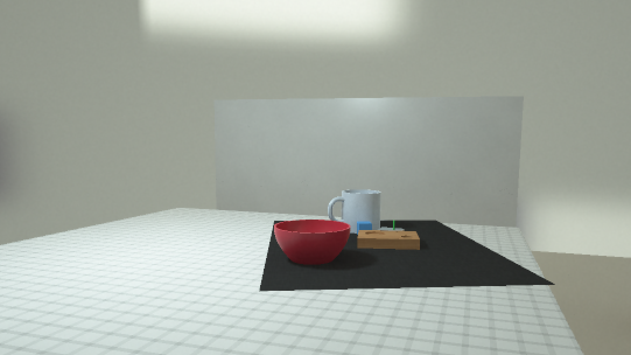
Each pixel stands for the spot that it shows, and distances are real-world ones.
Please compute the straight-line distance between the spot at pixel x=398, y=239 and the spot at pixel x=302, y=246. 0.217m
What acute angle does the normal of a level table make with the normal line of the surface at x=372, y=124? 90 degrees
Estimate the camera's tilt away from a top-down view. 86 degrees
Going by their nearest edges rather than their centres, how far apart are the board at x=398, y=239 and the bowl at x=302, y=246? 0.061m
